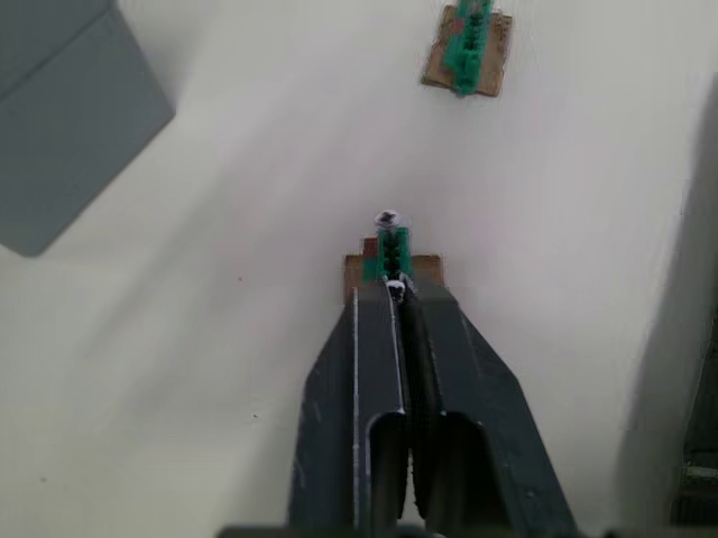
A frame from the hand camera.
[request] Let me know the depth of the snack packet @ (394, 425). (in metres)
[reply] not in this picture
[request] Find a small green screw strip and give the pixel.
[reply] (388, 252)
